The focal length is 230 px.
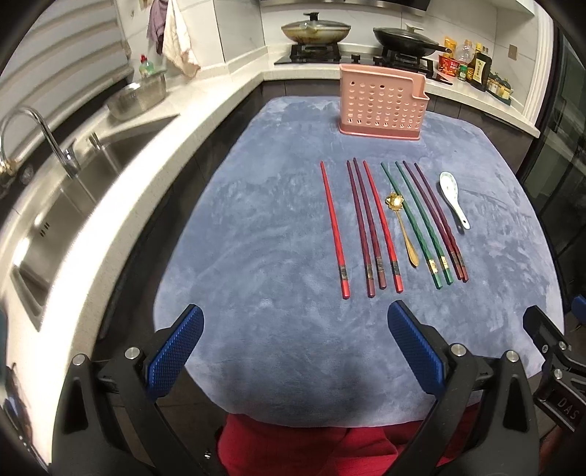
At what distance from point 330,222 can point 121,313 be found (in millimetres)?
336

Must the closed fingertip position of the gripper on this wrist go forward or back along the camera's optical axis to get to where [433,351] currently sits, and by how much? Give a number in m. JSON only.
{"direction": "back", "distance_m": 0.066}

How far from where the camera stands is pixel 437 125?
0.463 metres

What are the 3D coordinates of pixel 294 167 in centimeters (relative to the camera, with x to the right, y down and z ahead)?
(0.1, -12.1, 37.9)

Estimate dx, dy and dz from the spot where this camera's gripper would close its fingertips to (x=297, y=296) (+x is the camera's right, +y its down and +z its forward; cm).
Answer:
(0.5, 3.2, 12.1)

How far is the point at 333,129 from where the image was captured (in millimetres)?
450

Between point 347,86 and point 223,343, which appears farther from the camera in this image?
point 347,86

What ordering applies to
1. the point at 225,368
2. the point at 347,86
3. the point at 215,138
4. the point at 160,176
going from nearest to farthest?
the point at 225,368
the point at 160,176
the point at 347,86
the point at 215,138

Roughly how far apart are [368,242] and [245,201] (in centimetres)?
19.2

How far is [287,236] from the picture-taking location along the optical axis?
11.73 inches

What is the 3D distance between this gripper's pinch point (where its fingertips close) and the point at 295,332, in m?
0.118

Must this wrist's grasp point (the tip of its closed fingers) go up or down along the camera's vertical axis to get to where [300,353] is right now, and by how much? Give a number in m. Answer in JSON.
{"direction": "down", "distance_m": 0.086}

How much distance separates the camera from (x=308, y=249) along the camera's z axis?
0.284m

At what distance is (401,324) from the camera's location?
93 millimetres

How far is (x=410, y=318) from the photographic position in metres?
0.088

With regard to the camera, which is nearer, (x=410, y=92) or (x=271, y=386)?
(x=271, y=386)

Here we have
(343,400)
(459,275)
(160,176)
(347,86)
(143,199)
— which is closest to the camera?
(343,400)

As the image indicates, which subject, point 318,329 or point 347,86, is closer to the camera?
point 318,329

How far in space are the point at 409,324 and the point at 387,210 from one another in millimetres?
254

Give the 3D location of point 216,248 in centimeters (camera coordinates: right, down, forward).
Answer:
(-10.6, 1.4, 29.7)

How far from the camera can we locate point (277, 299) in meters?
0.251

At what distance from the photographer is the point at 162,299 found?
0.859 ft

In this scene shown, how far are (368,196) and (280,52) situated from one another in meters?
1.206

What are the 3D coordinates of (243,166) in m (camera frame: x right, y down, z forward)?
(-0.092, -0.131, 0.394)

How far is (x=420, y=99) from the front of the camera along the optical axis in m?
0.337

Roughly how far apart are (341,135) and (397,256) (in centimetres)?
29.2

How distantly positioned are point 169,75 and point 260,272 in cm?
98.4
